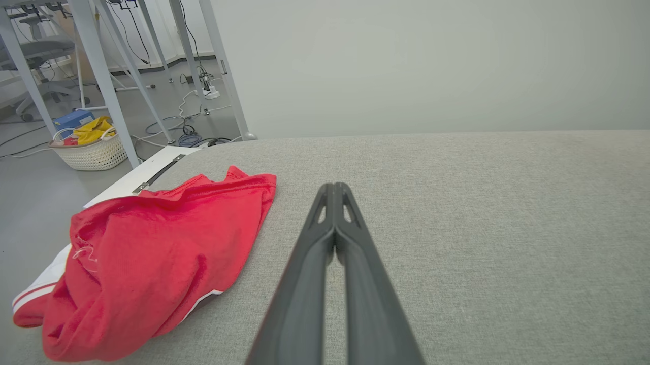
What's the distance from my viewpoint to the white basket near [91, 146]? (Unit: cm) Tell me briefly.
Depth: 104 cm.
Could you estimate how far the point at [484, 62] is from the camera? (Unit: cm) Tell me briefly.
55 cm or so.
From where this photo was taken, how far away is the point at [300, 32]? (Unit: cm) Tell me briefly.
Estimated at 56 cm.
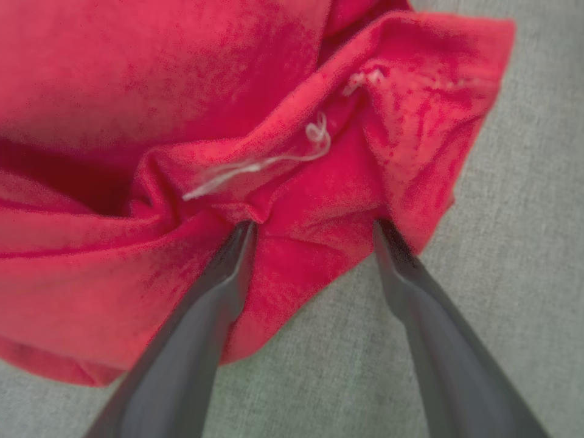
What's the distance from my viewpoint to the point at [549, 158]? (Unit: cm) Tell me briefly.
Depth: 11 cm.
Could you estimate how far the point at [507, 123] is from the camera? (Unit: cm) Tell me briefly.
11 cm or so.
From where this photo was taken, how far away is the point at [334, 298]? (Unit: cm) Tell me briefly.
Estimated at 11 cm.
